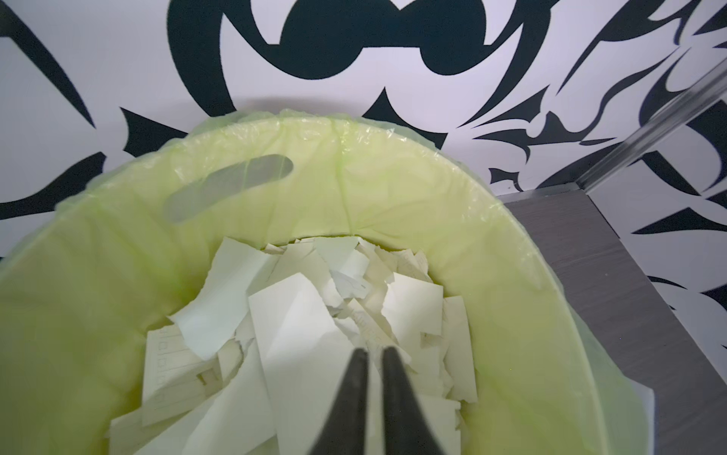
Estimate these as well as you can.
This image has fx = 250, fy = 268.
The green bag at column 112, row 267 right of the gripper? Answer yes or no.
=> No
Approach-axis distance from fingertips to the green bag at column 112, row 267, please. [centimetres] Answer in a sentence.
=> The forward distance from the fingertips along the tool axis to the green bag at column 112, row 267 is 4.9 cm.
